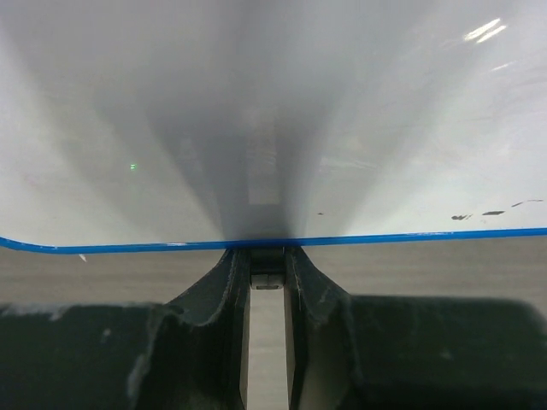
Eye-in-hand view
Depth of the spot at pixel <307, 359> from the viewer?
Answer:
approx. 2.0 inches
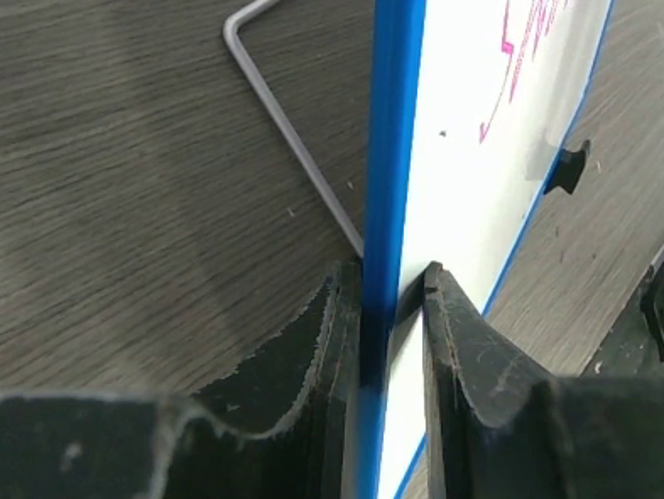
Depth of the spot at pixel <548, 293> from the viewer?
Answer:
approx. 14.9 inches
